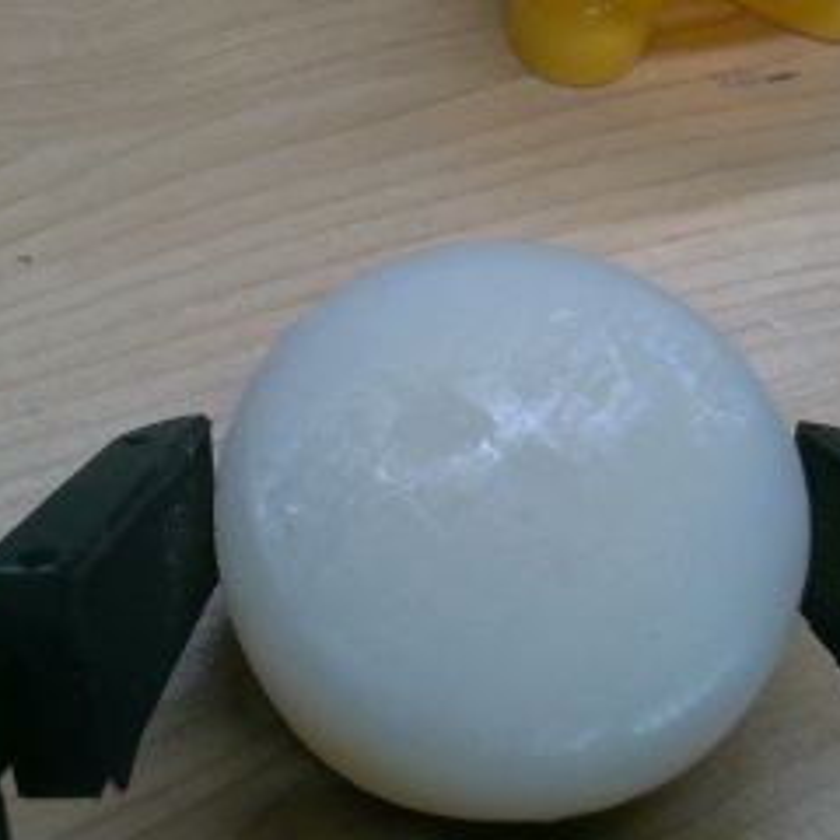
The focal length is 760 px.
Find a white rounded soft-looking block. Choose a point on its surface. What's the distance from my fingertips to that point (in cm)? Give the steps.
Where the fingertips would meet: pixel (488, 471), depth ≈ 11.4 cm
White rounded soft-looking block: pixel (512, 519), depth ≈ 7.5 cm
Ahead = object depth − fingertip depth = 7.5 − 11.4 = -3.9 cm
Right of the fingertips ≈ -0.1 cm
Down from the fingertips ≈ 0.2 cm
Distance = √(ahead² + right² + down²) = √((-3.9)² + (-0.1)² + 0.2²) = 3.9 cm
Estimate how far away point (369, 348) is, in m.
0.08
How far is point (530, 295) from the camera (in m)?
0.09
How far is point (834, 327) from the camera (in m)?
0.13
